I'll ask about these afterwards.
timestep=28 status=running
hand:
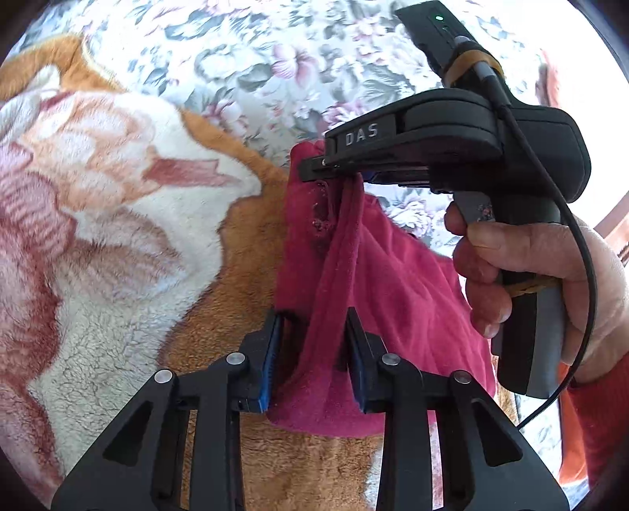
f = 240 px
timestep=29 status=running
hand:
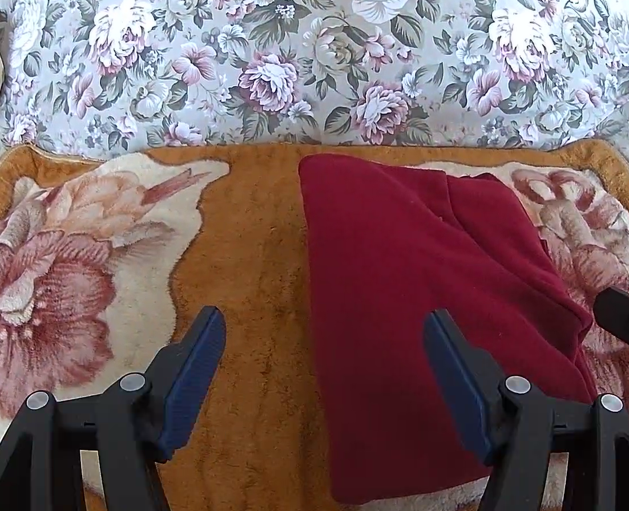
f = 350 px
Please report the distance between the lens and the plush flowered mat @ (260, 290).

28.1 cm.

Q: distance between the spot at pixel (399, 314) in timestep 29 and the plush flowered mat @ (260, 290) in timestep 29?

13.0 cm.

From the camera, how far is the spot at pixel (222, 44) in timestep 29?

39.2 cm.

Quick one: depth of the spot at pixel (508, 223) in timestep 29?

23.0 cm.

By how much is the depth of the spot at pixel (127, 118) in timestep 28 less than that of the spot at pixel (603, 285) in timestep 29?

12.2 cm.

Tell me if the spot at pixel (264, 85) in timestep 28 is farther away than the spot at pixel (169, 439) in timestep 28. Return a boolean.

True

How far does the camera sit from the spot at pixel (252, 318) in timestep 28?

11.9 cm.

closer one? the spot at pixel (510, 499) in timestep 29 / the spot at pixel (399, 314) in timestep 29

The spot at pixel (510, 499) in timestep 29.

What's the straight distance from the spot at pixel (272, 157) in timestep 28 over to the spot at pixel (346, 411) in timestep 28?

23.9 cm.

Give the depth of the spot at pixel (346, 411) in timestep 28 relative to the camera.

9.7 cm.

